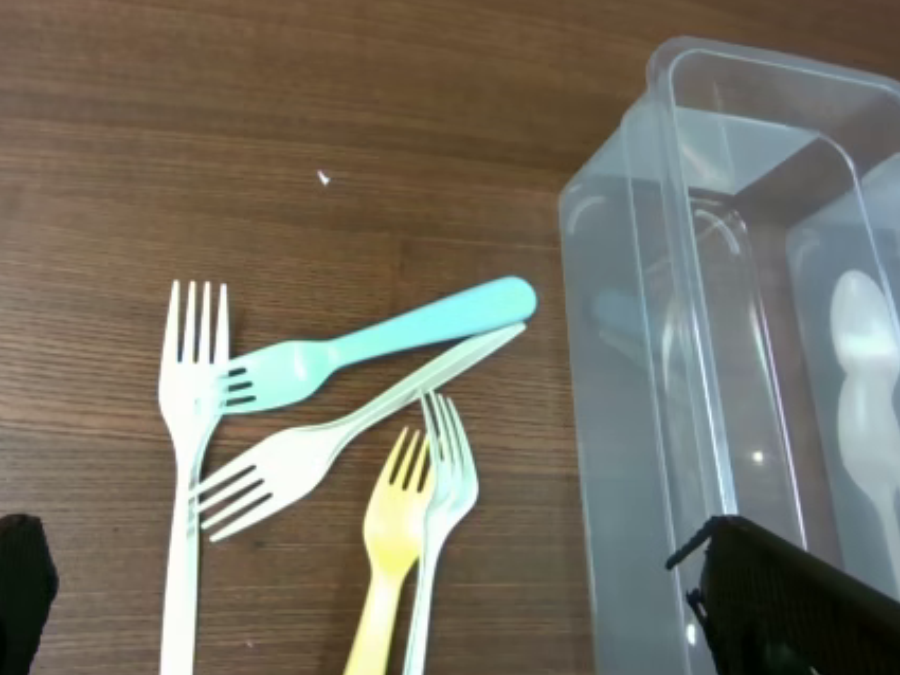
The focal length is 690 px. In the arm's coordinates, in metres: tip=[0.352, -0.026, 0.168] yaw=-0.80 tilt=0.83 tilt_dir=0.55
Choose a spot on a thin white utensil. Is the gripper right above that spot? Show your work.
Thin white utensil: at (274, 475)
Where the gripper would land: (262, 551)
Offset right in the picture: about 0.002 m
Offset up in the picture: about 0.028 m
Picture right, in the arm's axes = (cos(yaw), sin(yaw)) = (cos(-0.80), sin(-0.80)) = (0.697, -0.717)
Picture up, in the arm's axes = (-sin(yaw), cos(yaw)) = (0.717, 0.697)
Move = offset right * picture right + offset up * picture up = 0.002 * (0.697, -0.717) + 0.028 * (0.717, 0.697) = (0.021, 0.018) m
Target = tip + move = (0.352, -0.026) + (0.021, 0.018) = (0.373, -0.008) m
Distance to move = sqrt(0.021^2 + 0.018^2) = 0.028 m
Lined up (within 0.02 m)? 0.028 >= 0.02, so no
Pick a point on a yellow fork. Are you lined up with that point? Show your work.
Yellow fork: at (401, 498)
Where the gripper would land: (262, 551)
Offset right in the picture: about 0.054 m
Offset up in the picture: about 0.020 m
Picture right, in the arm's axes = (cos(yaw), sin(yaw)) = (cos(-0.80), sin(-0.80)) = (0.697, -0.717)
Picture up, in the arm's axes = (-sin(yaw), cos(yaw)) = (0.717, 0.697)
Move = offset right * picture right + offset up * picture up = 0.054 * (0.697, -0.717) + 0.020 * (0.717, 0.697) = (0.052, -0.025) m
Target = tip + move = (0.352, -0.026) + (0.052, -0.025) = (0.404, -0.051) m
Distance to move = sqrt(0.052^2 + (-0.025)^2) = 0.058 m
Lined up (within 0.02 m)? 0.058 >= 0.02, so no
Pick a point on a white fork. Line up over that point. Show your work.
White fork: at (189, 388)
Where the gripper would land: (262, 551)
Offset right in the picture: about -0.032 m
Offset up in the picture: about 0.060 m
Picture right, in the arm's axes = (cos(yaw), sin(yaw)) = (cos(-0.80), sin(-0.80)) = (0.697, -0.717)
Picture up, in the arm's axes = (-sin(yaw), cos(yaw)) = (0.717, 0.697)
Move = offset right * picture right + offset up * picture up = -0.032 * (0.697, -0.717) + 0.060 * (0.717, 0.697) = (0.021, 0.065) m
Target = tip + move = (0.352, -0.026) + (0.021, 0.065) = (0.373, 0.039) m
Distance to move = sqrt(0.021^2 + 0.065^2) = 0.068 m
Lined up to begin with (within 0.02 m)? 0.068 >= 0.02, so no
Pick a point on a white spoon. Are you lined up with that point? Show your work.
White spoon: at (875, 453)
Where the gripper would land: (262, 551)
Offset right in the picture: about 0.274 m
Offset up in the picture: about 0.042 m
Picture right, in the arm's axes = (cos(yaw), sin(yaw)) = (cos(-0.80), sin(-0.80)) = (0.697, -0.717)
Picture up, in the arm's axes = (-sin(yaw), cos(yaw)) = (0.717, 0.697)
Move = offset right * picture right + offset up * picture up = 0.274 * (0.697, -0.717) + 0.042 * (0.717, 0.697) = (0.221, -0.167) m
Target = tip + move = (0.352, -0.026) + (0.221, -0.167) = (0.573, -0.193) m
Distance to move = sqrt(0.221^2 + (-0.167)^2) = 0.277 m
Lined up (within 0.02 m)? 0.277 >= 0.02, so no
